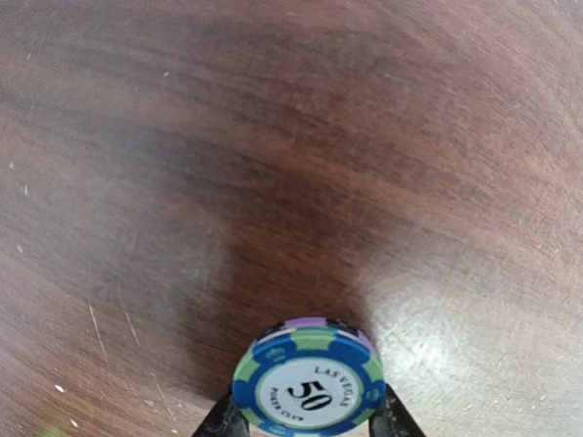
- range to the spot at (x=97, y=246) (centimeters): 8
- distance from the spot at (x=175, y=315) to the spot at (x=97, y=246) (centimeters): 3
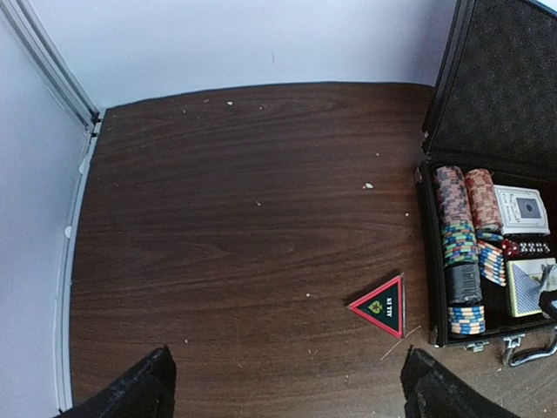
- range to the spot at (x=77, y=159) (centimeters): 38
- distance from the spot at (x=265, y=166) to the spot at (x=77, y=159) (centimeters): 32
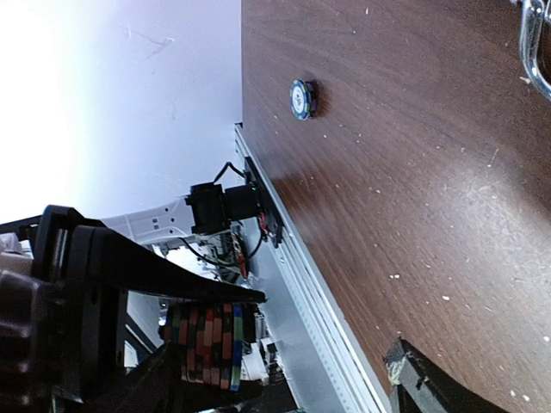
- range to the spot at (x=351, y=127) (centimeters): 22
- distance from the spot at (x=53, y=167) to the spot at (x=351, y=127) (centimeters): 67
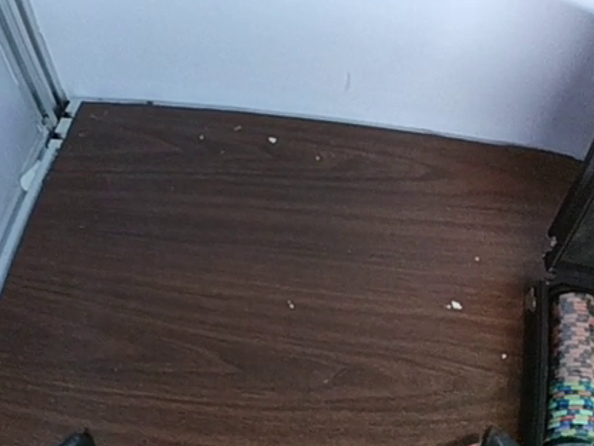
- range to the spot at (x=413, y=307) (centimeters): 36
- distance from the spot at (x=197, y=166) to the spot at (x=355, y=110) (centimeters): 16
